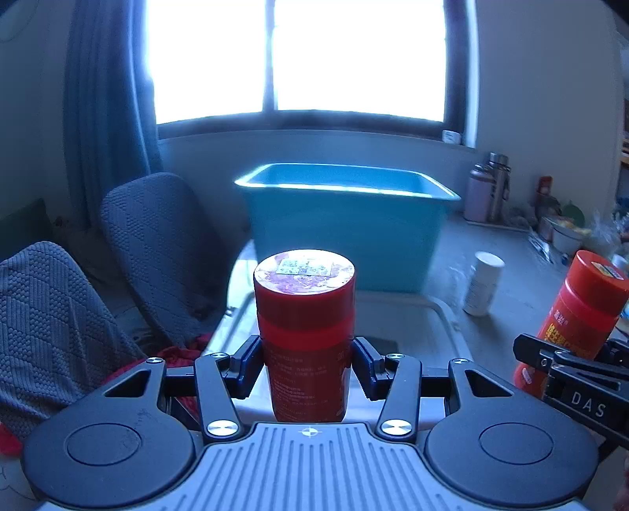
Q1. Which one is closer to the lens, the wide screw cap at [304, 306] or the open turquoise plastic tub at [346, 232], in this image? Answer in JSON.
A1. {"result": "wide screw cap"}

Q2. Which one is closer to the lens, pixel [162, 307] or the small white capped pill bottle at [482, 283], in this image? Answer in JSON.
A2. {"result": "small white capped pill bottle at [482, 283]"}

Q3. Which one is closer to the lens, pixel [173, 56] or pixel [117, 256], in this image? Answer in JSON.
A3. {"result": "pixel [117, 256]"}

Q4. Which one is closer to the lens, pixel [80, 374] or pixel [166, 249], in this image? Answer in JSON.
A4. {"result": "pixel [80, 374]"}

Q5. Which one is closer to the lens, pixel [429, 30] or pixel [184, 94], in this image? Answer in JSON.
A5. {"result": "pixel [429, 30]"}

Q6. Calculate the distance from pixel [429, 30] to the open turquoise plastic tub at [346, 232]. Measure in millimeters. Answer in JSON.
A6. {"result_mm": 1066}

